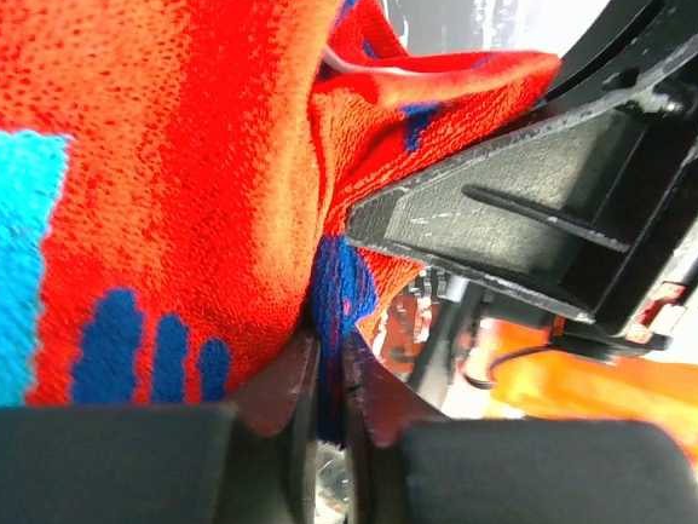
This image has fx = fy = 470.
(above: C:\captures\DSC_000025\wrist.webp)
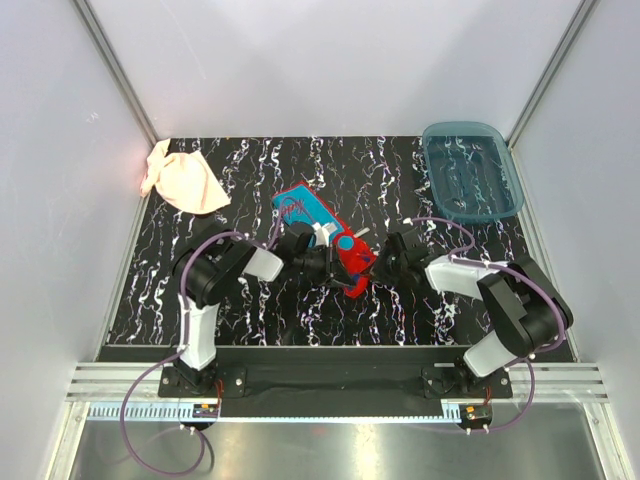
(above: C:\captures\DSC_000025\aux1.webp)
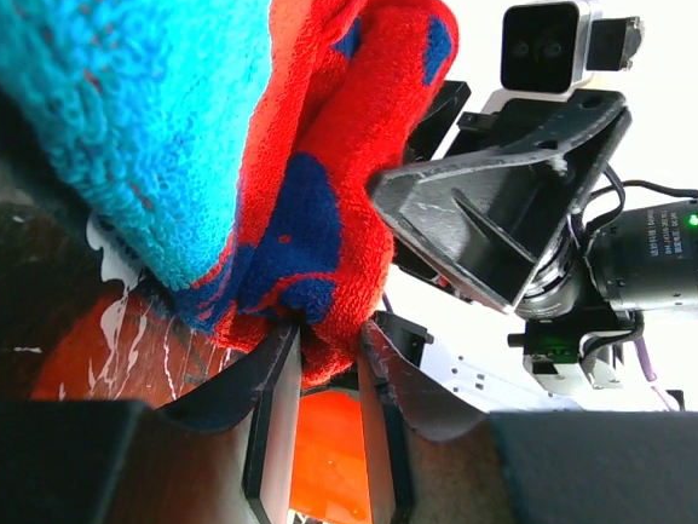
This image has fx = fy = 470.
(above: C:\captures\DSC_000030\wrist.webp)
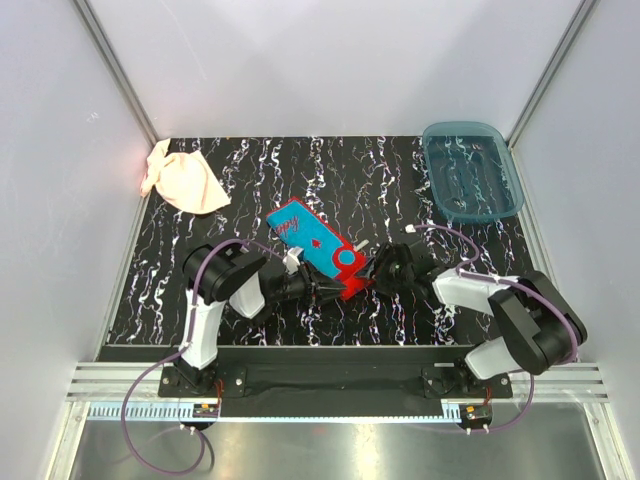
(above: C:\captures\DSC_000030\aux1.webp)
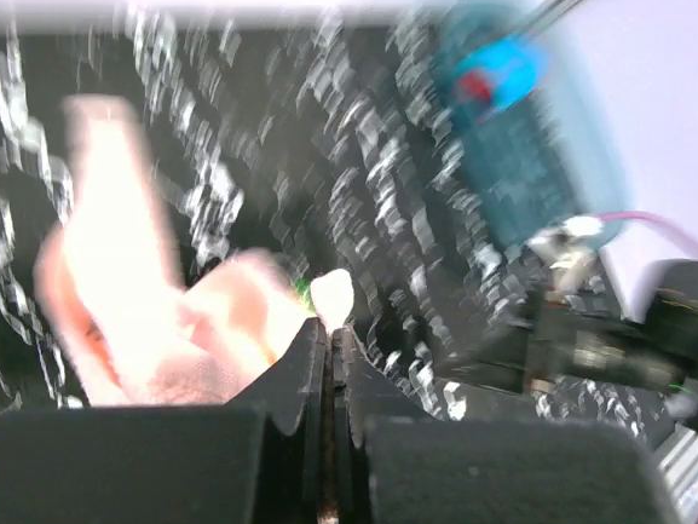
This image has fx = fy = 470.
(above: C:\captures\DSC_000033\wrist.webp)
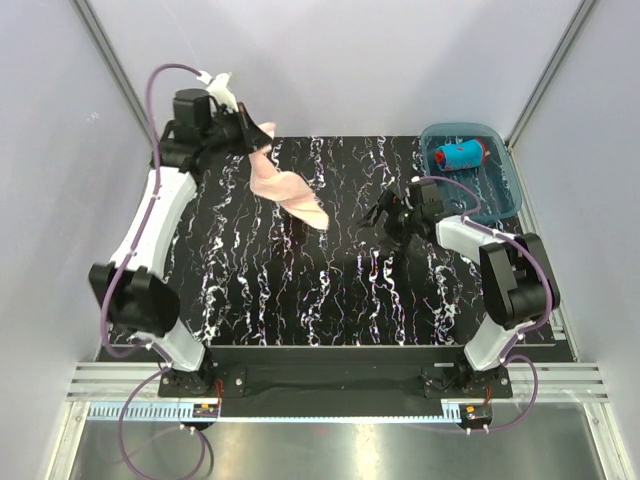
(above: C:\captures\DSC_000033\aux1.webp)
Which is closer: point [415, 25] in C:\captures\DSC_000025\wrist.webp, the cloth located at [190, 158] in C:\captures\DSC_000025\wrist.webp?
the cloth located at [190, 158] in C:\captures\DSC_000025\wrist.webp
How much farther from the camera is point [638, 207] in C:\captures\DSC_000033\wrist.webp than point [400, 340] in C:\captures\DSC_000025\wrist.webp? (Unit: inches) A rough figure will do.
20 inches
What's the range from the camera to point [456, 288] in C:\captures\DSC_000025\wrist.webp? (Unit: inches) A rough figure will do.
15 inches
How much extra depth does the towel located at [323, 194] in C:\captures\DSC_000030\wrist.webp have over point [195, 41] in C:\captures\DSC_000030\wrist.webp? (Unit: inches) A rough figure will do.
3 inches
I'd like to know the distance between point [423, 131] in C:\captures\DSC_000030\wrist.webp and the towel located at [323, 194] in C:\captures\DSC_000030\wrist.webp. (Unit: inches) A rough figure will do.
4 inches
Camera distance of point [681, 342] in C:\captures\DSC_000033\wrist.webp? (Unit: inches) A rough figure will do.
15 inches
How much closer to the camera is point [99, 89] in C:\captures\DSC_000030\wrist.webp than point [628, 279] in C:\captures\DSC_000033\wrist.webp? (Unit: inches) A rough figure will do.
28 inches
